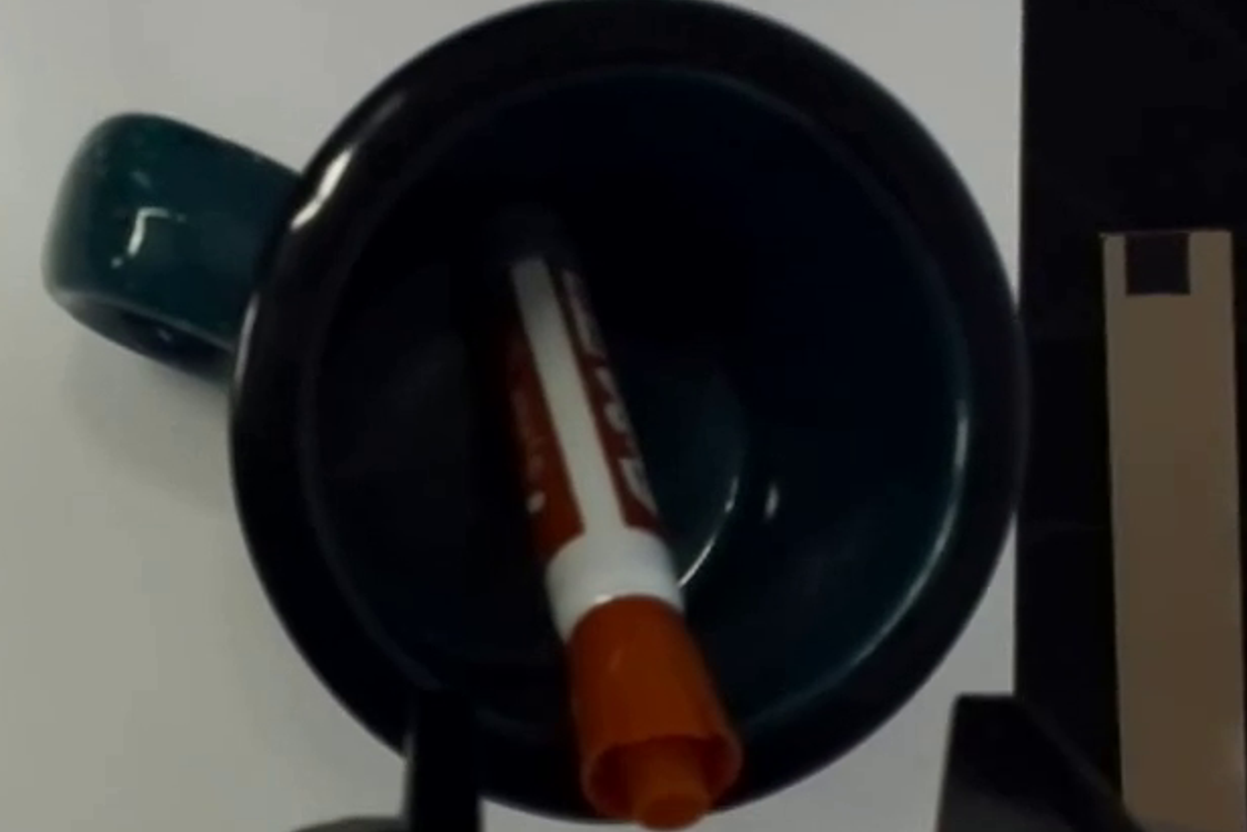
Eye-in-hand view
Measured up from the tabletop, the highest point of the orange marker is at 10.3 centimeters.
